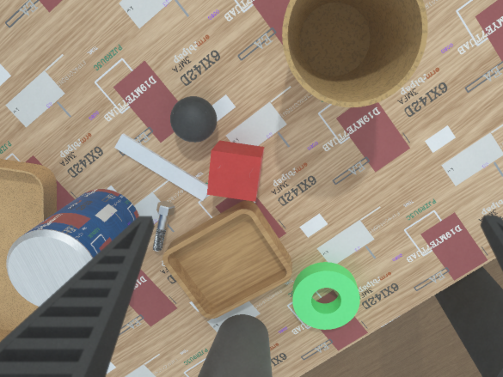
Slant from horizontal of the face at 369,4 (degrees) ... 84 degrees
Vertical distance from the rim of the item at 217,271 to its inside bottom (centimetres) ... 1.9 centimeters
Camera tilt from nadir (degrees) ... 19 degrees
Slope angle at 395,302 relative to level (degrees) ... 0 degrees
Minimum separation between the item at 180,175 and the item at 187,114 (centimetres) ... 3.8 centimeters
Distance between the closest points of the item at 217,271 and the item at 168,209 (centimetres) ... 0.5 centimeters
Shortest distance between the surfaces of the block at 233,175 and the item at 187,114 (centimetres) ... 1.0 centimeters
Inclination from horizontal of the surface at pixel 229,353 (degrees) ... 84 degrees
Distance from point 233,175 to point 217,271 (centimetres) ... 13.0 centimeters
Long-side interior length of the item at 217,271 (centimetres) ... 10.0 centimeters
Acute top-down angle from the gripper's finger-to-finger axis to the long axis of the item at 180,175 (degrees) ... 34 degrees
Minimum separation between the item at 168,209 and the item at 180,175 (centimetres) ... 2.0 centimeters
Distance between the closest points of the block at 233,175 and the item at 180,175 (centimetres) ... 0.8 centimeters
